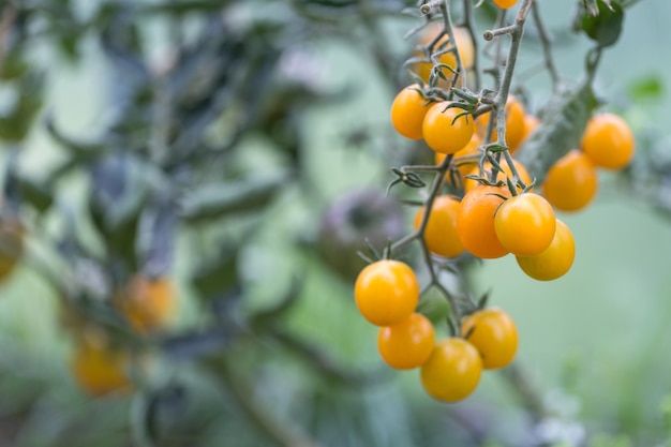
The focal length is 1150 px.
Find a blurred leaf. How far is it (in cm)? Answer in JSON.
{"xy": [232, 197], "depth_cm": 65.1}
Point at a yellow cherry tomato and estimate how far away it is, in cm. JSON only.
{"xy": [480, 221], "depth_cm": 37.4}
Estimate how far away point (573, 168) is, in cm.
45.2
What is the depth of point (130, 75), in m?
0.708
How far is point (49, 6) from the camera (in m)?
0.673
